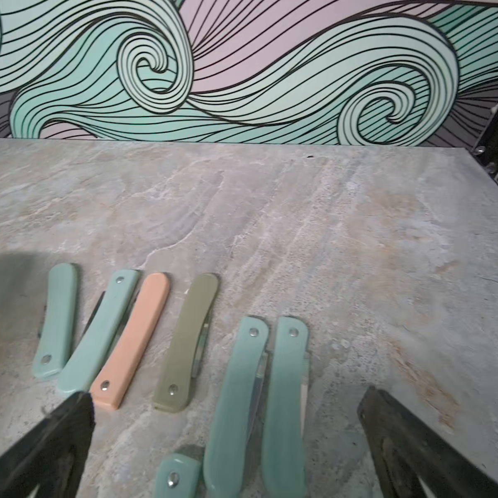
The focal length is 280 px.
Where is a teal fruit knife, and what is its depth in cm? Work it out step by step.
Pixel: (238, 400)
Edge pixels: (216, 404), (256, 412)
Size in the image = sqrt((256 - 216)**2 + (412 - 404)**2) = 41 px
Actual size ~ 2.3 cm
Depth = focal length * actual size / size in the image = 280 * 2.3 / 41 = 15.7 cm
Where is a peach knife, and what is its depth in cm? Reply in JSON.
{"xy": [111, 382], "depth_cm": 17.6}
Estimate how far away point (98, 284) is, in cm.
23.8
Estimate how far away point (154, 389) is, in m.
0.178
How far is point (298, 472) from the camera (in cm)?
14.4
